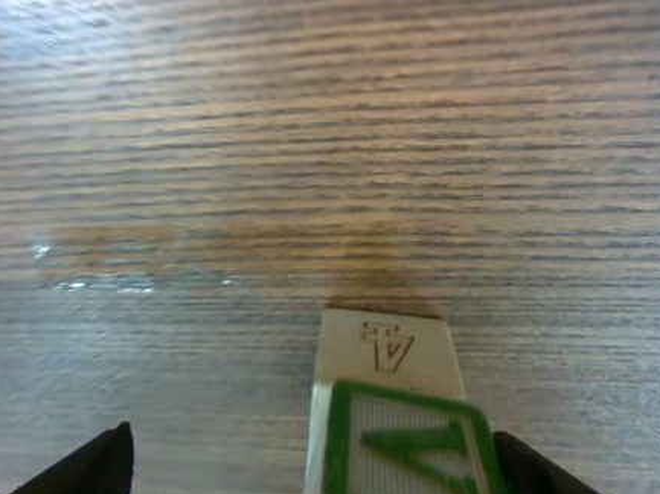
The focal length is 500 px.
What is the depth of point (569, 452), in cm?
13.6
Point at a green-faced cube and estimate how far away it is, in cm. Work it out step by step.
Location: (412, 479)
Endpoints: (325, 457), (499, 470)
Span in pixels = √((499 - 325)² + (470 - 457)²) = 174 px
Actual span ≈ 2.9 cm
Depth = focal length · actual span / span in pixels = 500 · 2.9 / 174 = 8.3 cm
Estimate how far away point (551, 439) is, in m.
0.135
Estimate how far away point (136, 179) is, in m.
0.114
